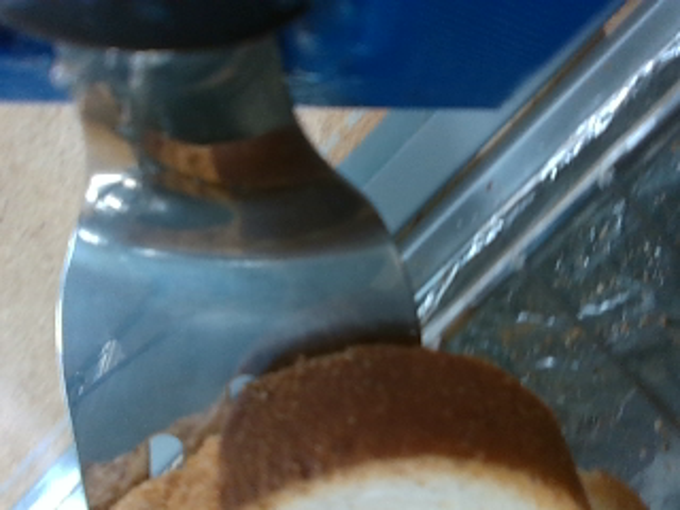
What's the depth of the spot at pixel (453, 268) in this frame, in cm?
That's 14.8 cm.
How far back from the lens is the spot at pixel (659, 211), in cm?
Roughly 16.2 cm.
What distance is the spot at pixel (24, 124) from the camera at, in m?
0.226 m, roughly.
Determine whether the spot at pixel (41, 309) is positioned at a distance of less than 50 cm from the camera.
Yes.
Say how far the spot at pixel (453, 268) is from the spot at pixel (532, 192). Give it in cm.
The distance is about 2.4 cm.
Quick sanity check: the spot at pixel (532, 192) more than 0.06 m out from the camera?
Yes.
